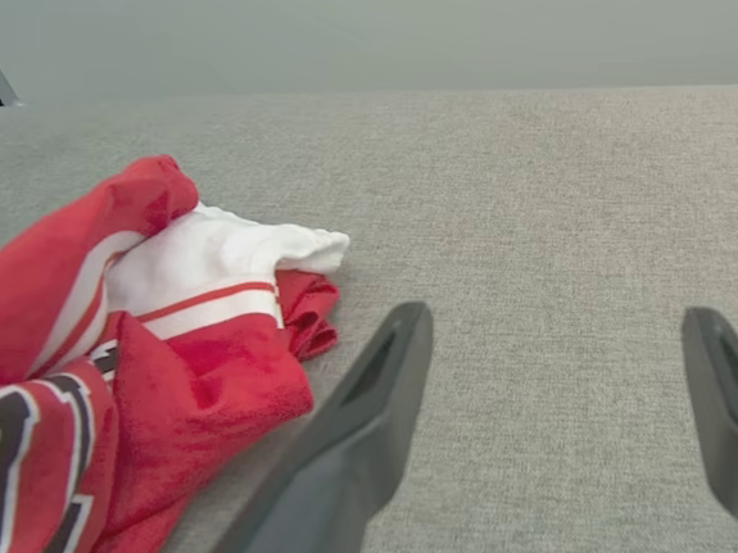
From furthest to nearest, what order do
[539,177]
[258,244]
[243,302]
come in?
[539,177] → [258,244] → [243,302]

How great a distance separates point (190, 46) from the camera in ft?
2.418

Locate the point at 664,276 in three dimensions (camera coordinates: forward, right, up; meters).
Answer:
(0.229, 0.114, 0.000)

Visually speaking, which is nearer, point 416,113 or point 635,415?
point 635,415

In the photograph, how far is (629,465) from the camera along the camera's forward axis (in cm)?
17.8

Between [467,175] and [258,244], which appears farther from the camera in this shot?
[467,175]

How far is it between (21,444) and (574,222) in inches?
8.03

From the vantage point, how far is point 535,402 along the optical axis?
0.203 meters

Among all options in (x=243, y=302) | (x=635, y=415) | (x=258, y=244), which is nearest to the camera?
(x=635, y=415)

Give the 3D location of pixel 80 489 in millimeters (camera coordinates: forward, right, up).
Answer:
(182, -71, -54)

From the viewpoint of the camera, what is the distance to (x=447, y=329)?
23.6 centimetres

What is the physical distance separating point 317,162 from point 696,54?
404 millimetres

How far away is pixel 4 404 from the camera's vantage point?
17.0cm

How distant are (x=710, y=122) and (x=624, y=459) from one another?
0.225 meters

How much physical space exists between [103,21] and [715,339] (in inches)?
31.37

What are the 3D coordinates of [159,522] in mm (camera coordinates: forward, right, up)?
(197, -57, -69)

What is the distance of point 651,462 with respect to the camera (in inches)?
6.94

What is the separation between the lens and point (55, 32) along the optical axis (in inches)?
31.04

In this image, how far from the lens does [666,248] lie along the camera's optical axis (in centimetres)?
24.0

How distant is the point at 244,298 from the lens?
0.217 m

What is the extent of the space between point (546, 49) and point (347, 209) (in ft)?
1.257

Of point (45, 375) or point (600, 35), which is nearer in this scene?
point (45, 375)

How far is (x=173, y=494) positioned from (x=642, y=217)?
0.203 meters
